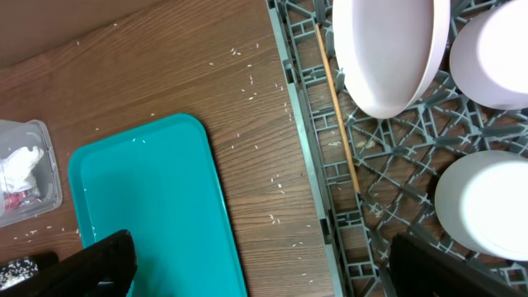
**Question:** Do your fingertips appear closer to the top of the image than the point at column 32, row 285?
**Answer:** yes

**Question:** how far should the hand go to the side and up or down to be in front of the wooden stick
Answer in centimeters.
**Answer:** right: 7.8 / up: 6.6

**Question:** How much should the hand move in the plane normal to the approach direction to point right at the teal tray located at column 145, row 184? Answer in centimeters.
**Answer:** left: 21.2 / down: 18.9

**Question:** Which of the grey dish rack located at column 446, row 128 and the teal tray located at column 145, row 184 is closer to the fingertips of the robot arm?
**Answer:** grey dish rack

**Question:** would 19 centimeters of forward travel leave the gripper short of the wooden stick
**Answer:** yes

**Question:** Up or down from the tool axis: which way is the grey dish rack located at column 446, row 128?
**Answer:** down

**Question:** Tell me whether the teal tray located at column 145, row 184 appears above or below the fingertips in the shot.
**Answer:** above

